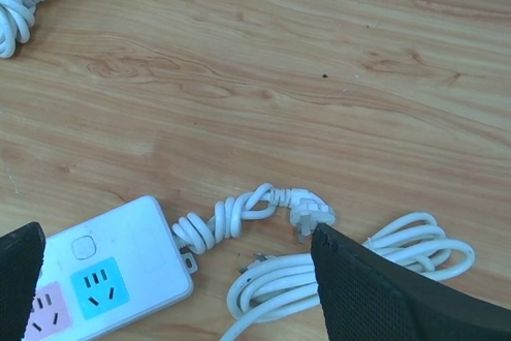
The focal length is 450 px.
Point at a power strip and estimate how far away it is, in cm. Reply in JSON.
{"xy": [115, 274], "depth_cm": 31.3}
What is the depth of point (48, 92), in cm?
39.2
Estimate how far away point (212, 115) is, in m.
0.382
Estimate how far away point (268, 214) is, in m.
0.343
